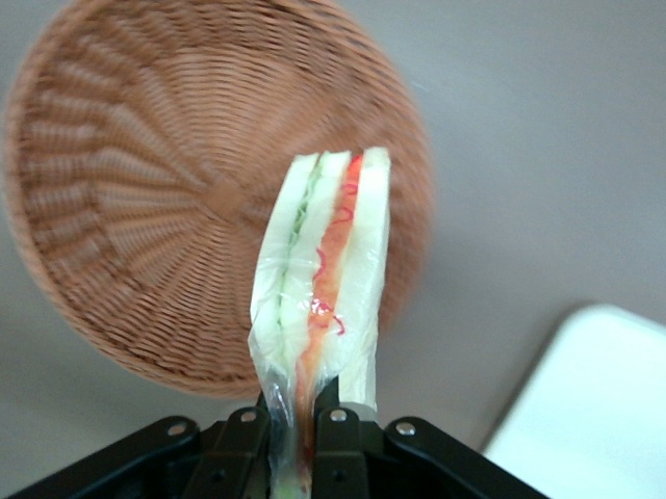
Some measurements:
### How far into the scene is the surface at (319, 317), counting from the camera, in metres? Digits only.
0.134

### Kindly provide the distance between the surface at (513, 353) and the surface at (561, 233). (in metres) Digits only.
0.109

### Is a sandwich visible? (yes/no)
yes

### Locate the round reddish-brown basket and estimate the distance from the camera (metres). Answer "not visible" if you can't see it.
(135, 208), 0.319 m

